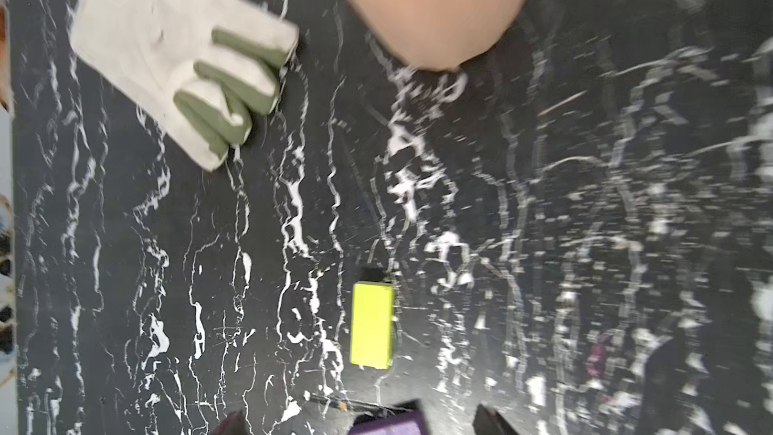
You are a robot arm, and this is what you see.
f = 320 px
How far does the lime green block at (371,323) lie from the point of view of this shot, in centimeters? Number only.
24.6

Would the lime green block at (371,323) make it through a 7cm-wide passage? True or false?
true

